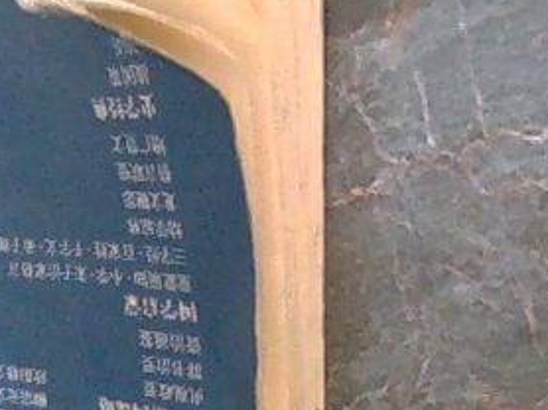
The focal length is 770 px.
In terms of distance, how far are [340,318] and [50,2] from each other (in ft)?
0.173

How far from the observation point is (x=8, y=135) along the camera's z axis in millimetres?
103

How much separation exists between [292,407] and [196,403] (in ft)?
0.041

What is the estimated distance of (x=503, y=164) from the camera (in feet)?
0.266

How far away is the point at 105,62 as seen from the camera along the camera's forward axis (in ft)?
0.314

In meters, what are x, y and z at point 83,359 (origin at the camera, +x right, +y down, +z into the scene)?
(-0.024, 0.020, 0.099)

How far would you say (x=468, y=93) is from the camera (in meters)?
0.083

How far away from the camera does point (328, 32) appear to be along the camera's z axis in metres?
0.091

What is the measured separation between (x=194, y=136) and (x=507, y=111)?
0.035 metres

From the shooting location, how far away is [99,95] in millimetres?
96

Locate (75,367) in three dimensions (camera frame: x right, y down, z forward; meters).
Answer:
(-0.026, 0.021, 0.099)

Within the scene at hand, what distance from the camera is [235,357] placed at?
0.291 ft

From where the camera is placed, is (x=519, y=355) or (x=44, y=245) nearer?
(x=519, y=355)

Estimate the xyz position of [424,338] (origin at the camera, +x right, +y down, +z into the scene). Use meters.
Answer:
(0.017, 0.015, 0.086)

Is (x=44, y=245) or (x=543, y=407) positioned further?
(x=44, y=245)

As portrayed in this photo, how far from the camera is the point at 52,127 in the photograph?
100 mm

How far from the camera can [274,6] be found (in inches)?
3.40

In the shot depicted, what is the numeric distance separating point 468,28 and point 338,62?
0.015m

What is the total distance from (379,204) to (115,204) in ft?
0.106
